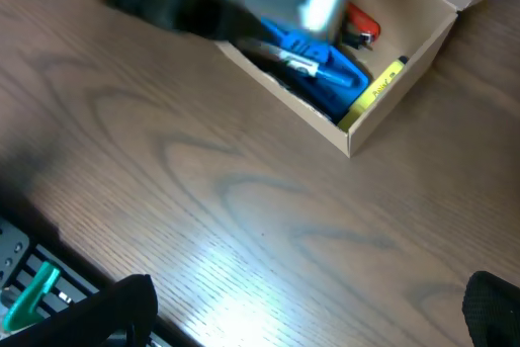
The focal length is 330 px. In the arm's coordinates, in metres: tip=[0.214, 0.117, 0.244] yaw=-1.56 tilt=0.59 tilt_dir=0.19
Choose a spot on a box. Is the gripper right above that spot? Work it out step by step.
Box: at (416, 18)
Going straight down, the gripper lands at: (336, 248)
Gap right in the image ≈ 0.080 m
Gap up in the image ≈ 0.219 m
Image right, in the arm's axes = (cos(yaw), sin(yaw)) = (cos(-1.56), sin(-1.56)) = (0.011, -1.000)
Image up, in the arm's axes = (-sin(yaw), cos(yaw)) = (1.000, 0.011)
Move = gap right · image right + gap up · image up = 0.080 · (0.011, -1.000) + 0.219 · (1.000, 0.011) = (0.220, -0.078) m
Target = tip + move = (0.214, 0.117) + (0.220, -0.078) = (0.434, 0.039) m
Distance to move = √(0.220² + (-0.078)²) = 0.233 m
Lined up (within 0.02 m)? 0.233 ≥ 0.02, so no
